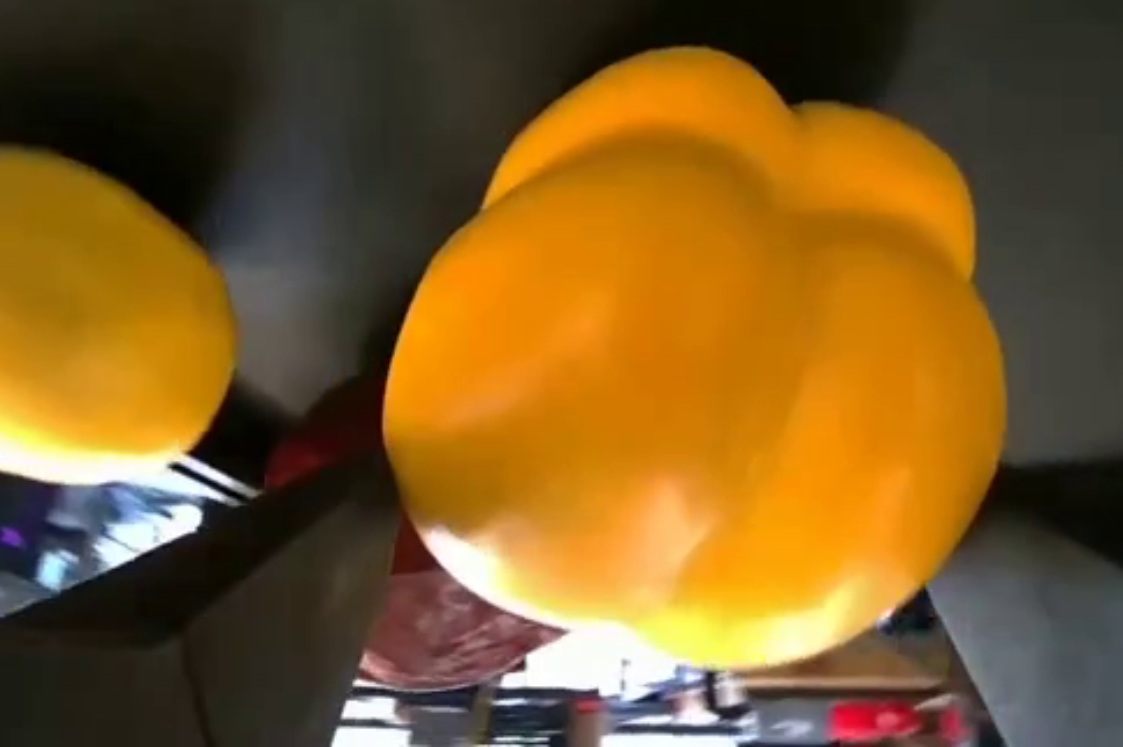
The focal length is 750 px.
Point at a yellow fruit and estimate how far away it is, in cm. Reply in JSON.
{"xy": [35, 325], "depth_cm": 9.7}
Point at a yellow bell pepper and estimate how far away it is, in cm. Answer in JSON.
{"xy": [697, 397], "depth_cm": 6.9}
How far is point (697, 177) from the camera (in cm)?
7.1
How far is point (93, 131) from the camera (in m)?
0.110
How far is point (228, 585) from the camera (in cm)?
6.4
